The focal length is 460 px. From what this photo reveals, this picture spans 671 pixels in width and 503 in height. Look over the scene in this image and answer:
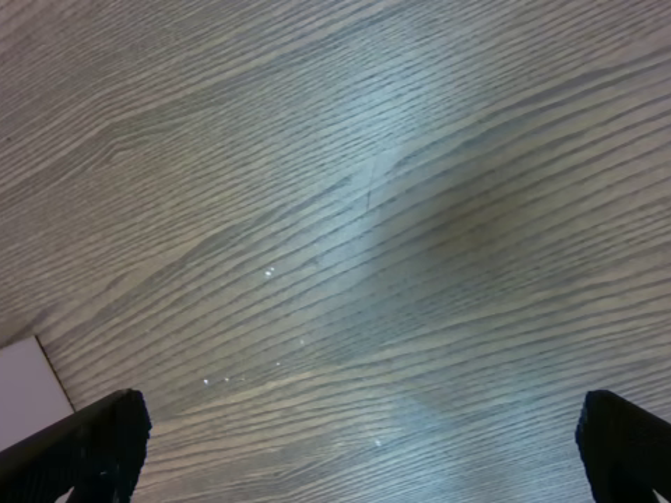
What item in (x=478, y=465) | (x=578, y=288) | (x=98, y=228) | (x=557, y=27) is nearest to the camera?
(x=557, y=27)

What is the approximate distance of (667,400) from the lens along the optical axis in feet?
0.971

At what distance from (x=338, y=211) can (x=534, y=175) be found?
0.131m

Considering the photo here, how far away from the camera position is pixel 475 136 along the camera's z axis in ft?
0.944

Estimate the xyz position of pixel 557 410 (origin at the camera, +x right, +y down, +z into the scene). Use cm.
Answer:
(15.7, 11.2, 31.2)

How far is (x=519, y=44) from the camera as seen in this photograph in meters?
0.273

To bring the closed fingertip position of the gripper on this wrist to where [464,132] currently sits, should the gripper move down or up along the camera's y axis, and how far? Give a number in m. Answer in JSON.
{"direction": "up", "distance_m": 0.112}

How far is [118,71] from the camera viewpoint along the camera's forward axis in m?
0.327

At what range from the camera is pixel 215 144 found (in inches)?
12.72

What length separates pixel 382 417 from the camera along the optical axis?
33.9cm

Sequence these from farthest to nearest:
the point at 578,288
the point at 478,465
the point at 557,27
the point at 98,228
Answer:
the point at 98,228 > the point at 478,465 > the point at 578,288 > the point at 557,27

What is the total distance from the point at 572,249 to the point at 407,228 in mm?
109

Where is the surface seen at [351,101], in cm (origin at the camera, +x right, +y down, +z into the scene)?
(1.1, -9.9, 29.9)

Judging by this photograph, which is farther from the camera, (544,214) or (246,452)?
(246,452)

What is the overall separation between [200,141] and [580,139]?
0.833 feet

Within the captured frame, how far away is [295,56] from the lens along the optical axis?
0.986ft

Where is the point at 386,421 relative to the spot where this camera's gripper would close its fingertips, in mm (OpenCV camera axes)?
(34, 93, 244)

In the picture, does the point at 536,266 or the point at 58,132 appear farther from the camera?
the point at 58,132

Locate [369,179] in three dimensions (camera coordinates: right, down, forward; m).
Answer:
(0.024, -0.049, 0.306)

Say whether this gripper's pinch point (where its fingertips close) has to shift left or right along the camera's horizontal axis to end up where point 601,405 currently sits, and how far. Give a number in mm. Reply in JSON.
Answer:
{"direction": "right", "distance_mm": 47}

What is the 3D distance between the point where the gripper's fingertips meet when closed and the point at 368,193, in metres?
0.227

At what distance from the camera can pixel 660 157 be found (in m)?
0.269

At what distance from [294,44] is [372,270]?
0.160 metres

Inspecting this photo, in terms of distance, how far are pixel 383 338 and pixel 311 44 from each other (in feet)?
0.682

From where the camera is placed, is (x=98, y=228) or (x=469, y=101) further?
(x=98, y=228)

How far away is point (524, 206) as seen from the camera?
11.43 inches

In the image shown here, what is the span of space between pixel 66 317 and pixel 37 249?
0.194ft
